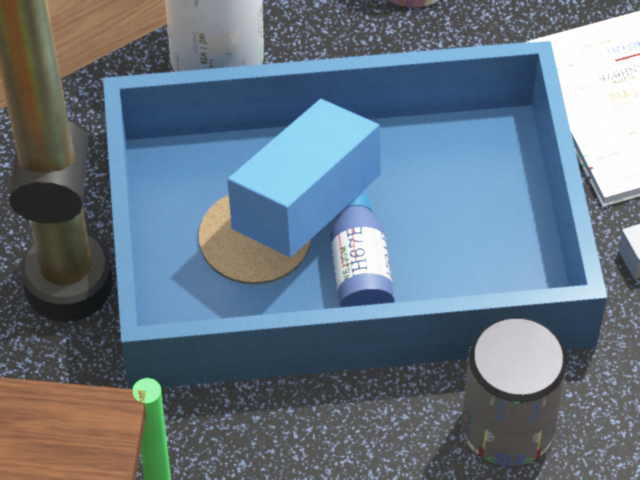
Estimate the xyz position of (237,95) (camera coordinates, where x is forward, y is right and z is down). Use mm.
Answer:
(1846, -70, -122)

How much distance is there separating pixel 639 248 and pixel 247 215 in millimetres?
322

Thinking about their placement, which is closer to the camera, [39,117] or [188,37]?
[39,117]

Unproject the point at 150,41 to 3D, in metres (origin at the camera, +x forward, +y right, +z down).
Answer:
(1.945, -0.151, -0.177)

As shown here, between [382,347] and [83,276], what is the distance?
24.9cm

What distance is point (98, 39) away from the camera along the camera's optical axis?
10.199 feet

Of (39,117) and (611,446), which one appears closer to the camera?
(39,117)

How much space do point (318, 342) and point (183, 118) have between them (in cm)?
26.3

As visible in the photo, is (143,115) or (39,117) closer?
(39,117)

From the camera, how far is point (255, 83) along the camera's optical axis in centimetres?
183.5

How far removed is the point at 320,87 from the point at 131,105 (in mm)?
160

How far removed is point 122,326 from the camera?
169.0 centimetres

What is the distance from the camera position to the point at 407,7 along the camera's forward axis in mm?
1963

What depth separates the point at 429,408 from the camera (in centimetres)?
173.7

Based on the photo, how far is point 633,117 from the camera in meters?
1.88

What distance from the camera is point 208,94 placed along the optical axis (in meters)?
1.84

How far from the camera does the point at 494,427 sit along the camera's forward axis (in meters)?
1.66
